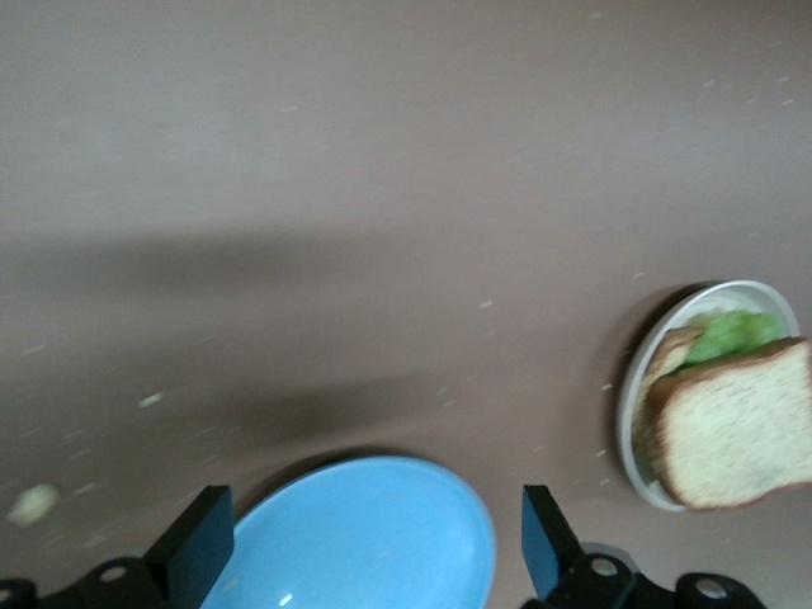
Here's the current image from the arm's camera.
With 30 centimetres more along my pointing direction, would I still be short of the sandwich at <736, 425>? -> no
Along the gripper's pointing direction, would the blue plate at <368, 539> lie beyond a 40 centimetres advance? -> no
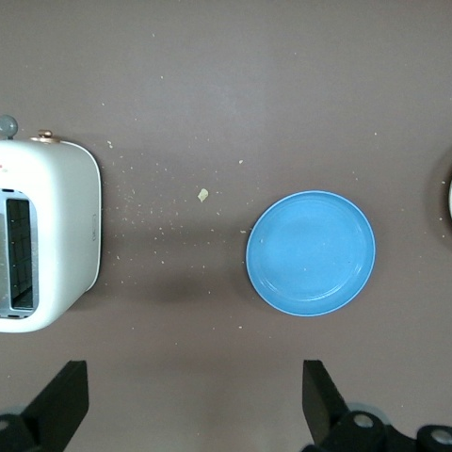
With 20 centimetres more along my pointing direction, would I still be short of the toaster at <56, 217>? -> yes
